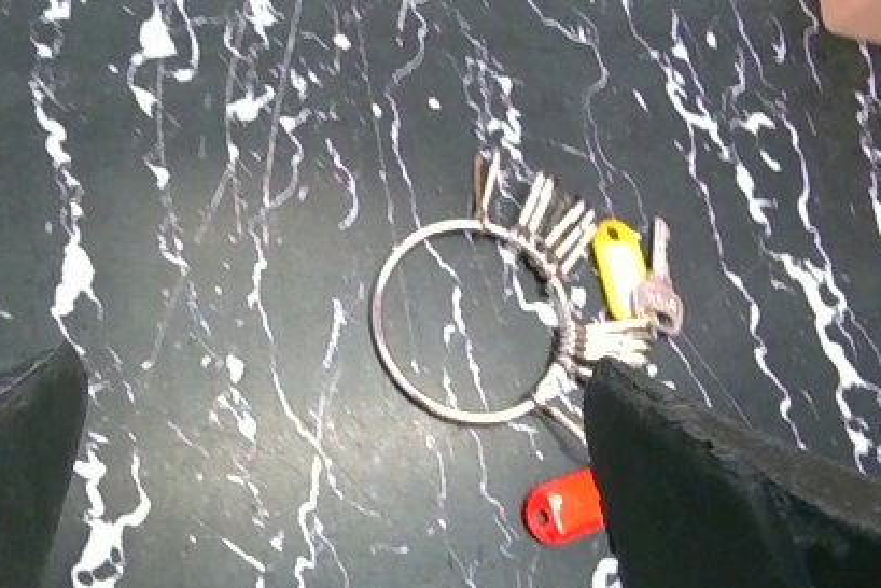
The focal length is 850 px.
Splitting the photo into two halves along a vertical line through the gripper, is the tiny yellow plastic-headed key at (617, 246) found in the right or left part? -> Right.
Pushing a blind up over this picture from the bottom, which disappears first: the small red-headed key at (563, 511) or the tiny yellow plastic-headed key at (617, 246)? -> The small red-headed key.
